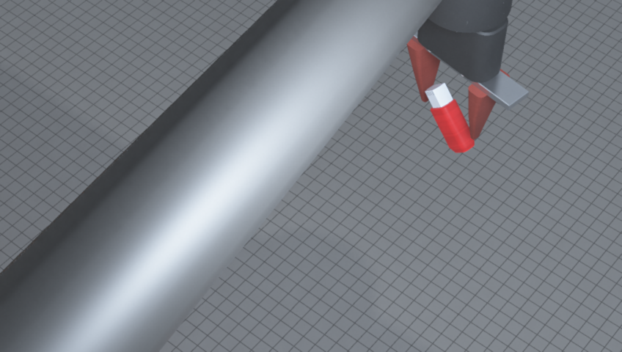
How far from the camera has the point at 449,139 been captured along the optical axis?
3.230ft

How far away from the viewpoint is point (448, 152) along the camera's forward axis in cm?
209.4

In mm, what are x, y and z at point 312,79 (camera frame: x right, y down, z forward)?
(1, -44, 566)

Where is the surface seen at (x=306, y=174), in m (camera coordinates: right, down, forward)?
(-0.008, -0.002, 2.063)

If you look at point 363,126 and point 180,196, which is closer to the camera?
point 180,196

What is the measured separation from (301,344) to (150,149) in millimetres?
1372

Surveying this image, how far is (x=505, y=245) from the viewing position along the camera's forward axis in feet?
6.467

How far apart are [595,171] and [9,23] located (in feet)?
3.572

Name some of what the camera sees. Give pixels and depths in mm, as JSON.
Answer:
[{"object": "plug", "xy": [449, 119], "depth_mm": 971}]

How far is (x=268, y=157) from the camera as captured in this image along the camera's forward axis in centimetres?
53.1

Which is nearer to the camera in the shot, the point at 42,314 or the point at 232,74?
the point at 42,314

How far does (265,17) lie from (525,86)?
1.646 m

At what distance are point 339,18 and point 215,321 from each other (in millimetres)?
1324

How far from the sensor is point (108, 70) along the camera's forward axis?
2216mm

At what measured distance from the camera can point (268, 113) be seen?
0.539 meters

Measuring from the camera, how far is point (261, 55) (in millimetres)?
564

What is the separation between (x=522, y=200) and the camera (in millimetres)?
2029

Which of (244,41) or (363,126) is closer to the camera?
(244,41)
